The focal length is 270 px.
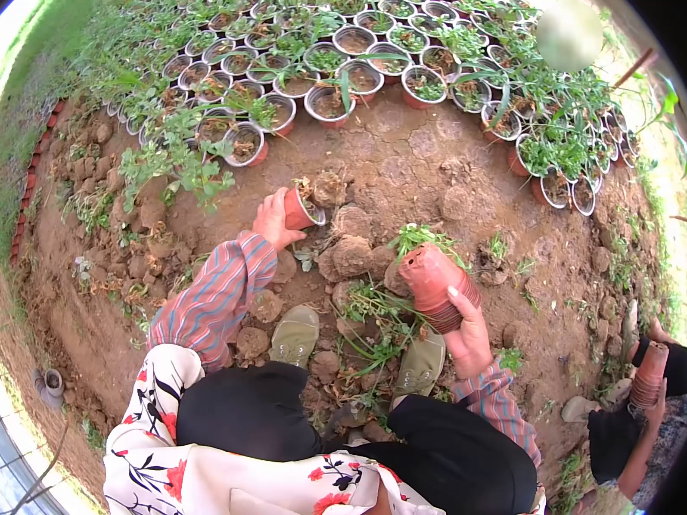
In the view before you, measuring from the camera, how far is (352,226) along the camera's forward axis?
0.502 meters

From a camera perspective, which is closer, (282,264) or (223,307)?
(223,307)

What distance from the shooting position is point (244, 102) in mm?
446

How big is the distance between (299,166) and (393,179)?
8.06 inches

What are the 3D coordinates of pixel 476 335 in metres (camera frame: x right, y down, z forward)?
(0.190, 0.105, 0.326)

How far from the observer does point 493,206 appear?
0.535 metres

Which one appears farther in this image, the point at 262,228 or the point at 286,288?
the point at 286,288

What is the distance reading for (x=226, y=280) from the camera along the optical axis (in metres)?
0.353

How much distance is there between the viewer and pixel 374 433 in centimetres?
49.5

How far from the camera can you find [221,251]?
39.9 cm

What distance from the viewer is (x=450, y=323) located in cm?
36.7

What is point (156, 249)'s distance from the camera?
52.2cm

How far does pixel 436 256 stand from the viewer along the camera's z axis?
372 mm

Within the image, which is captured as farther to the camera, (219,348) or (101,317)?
(101,317)

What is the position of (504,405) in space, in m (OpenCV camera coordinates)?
(0.240, 0.203, 0.283)

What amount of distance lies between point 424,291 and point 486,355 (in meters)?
0.136

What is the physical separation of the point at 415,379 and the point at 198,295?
0.417 m

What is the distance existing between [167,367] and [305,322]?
13.79 inches

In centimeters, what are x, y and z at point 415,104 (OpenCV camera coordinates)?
(17.4, -35.1, 52.0)

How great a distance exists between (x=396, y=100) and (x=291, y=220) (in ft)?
1.218

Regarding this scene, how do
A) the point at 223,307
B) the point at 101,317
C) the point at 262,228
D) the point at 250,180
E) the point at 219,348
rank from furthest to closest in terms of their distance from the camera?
the point at 101,317 → the point at 250,180 → the point at 262,228 → the point at 223,307 → the point at 219,348

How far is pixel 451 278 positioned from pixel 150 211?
2.160 ft

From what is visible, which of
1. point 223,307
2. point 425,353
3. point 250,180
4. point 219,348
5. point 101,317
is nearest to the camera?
point 219,348
